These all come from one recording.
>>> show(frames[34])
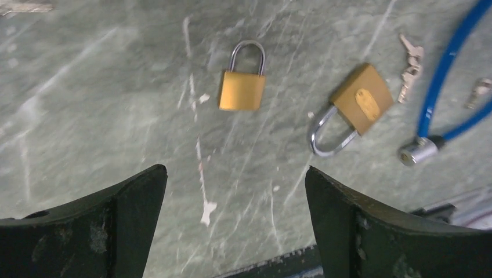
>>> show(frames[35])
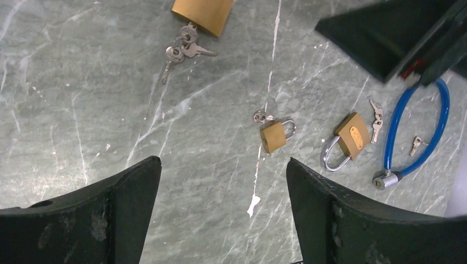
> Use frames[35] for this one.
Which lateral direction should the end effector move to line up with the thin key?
right
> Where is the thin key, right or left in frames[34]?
right
